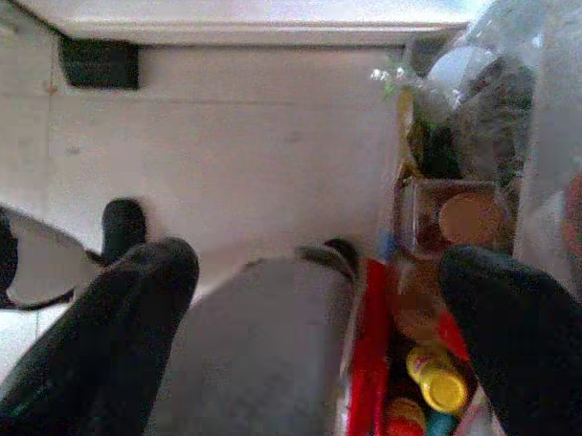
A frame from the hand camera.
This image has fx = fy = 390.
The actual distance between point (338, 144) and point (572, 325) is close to 57.1 cm.
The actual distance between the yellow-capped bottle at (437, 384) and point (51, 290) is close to 38.3 cm.
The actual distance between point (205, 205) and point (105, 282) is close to 57.2 cm.
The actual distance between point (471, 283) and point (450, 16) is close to 54.7 cm.
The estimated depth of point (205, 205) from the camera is 63.5 cm.
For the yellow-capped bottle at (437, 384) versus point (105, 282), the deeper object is the yellow-capped bottle at (437, 384).
